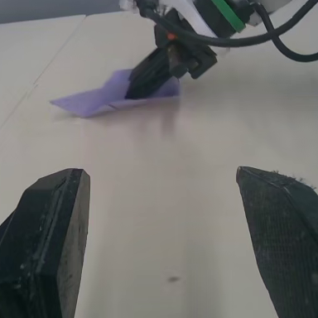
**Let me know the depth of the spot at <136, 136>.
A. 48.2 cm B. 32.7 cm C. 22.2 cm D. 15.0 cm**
B

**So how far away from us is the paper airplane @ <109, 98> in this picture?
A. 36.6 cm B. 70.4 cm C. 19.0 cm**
A

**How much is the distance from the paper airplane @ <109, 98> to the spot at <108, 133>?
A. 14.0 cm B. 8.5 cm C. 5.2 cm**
C

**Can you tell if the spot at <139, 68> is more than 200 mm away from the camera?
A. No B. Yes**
B

